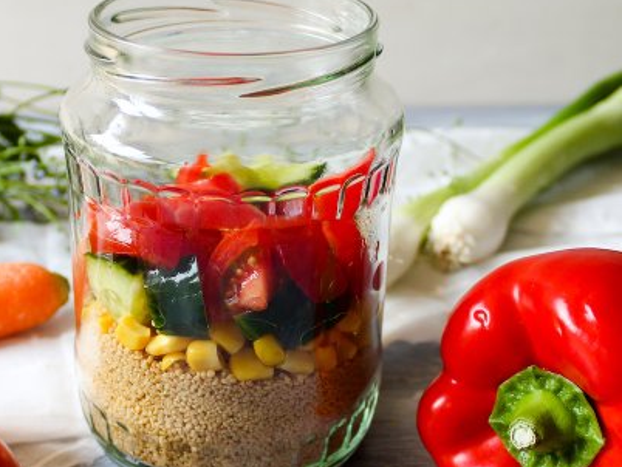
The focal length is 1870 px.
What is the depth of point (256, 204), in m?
0.489
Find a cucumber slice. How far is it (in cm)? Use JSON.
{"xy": [266, 172], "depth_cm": 49.5}
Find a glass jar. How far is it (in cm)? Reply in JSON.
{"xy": [229, 232], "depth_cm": 48.7}
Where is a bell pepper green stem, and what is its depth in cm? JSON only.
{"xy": [546, 424], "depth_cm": 48.7}
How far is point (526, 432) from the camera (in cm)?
48.4
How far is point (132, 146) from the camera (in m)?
0.505
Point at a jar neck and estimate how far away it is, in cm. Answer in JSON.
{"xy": [232, 40], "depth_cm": 55.1}
